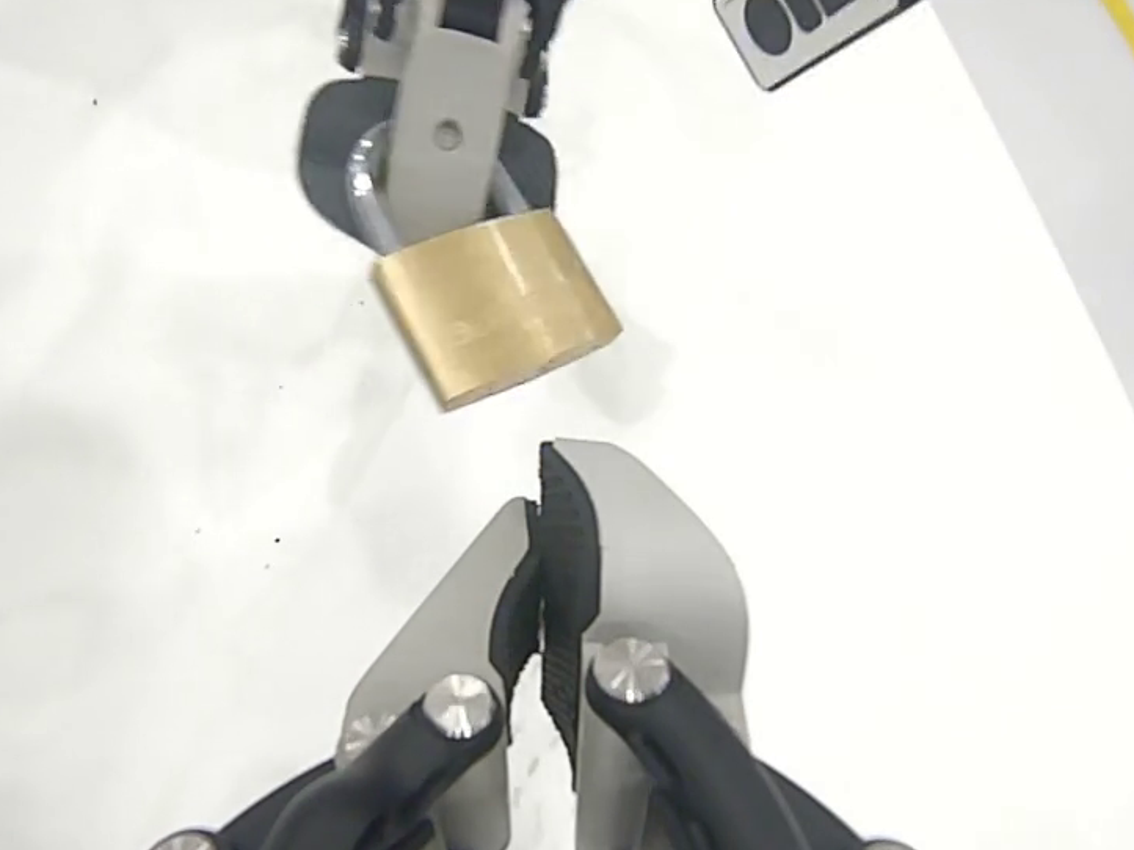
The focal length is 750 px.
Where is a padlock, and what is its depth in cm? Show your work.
Location: (494, 303)
Opposite edges: (383, 295), (537, 210)
Apparent span = sqrt((537 - 383)^2 + (295 - 210)^2) = 176 px
Actual span: about 3.8 cm
Depth = focal length * actual span / apparent span = 750 * 3.8 / 176 = 16.2 cm
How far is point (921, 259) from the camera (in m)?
0.425
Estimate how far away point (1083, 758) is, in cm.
34.6
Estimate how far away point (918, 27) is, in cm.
48.4
